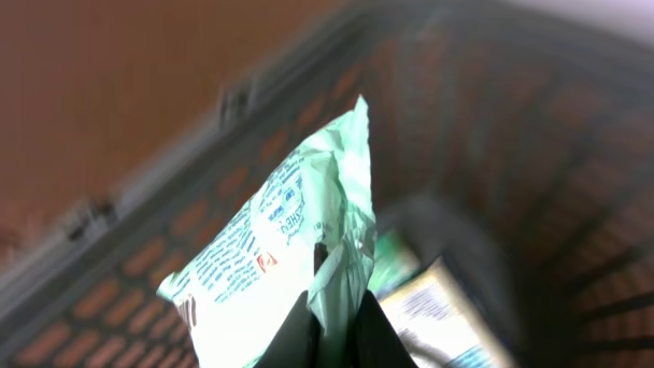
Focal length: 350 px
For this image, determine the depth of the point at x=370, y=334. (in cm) 7.0 cm from the camera.
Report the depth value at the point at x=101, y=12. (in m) That's 0.271 m.
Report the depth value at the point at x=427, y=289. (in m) Somewhere near 0.348 m.
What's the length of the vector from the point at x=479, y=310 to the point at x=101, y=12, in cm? 42.8 cm or so.
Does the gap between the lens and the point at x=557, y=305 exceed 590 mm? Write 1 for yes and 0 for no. 0
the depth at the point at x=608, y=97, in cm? 19.5 cm, roughly.
